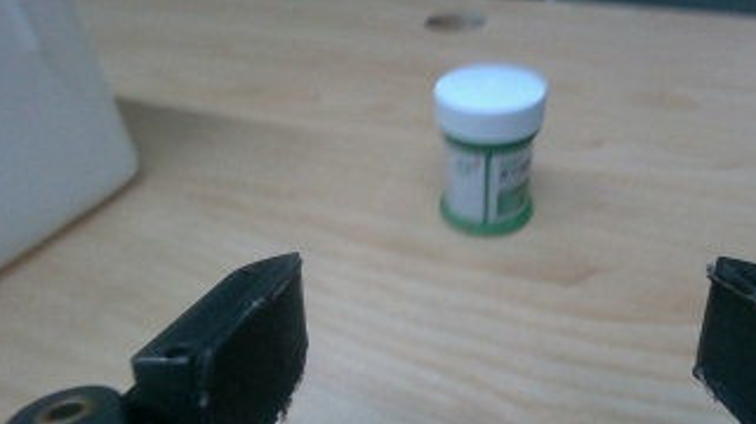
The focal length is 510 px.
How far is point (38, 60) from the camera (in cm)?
18.8
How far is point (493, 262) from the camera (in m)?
0.196
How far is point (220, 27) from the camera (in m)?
0.413
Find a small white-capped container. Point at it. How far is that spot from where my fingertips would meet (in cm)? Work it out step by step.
Where the fingertips would meet: pixel (491, 290), depth ≈ 11.2 cm
Small white-capped container: pixel (488, 93), depth ≈ 18.1 cm
Forward = object depth - fingertip depth = 18.1 - 11.2 = 6.9 cm
Right of the fingertips ≈ 0.4 cm
Down from the fingertips ≈ -6.6 cm
Total distance = √(forward² + right² + down²) = √(6.9² + 0.4² + (-6.6)²) = 9.6 cm
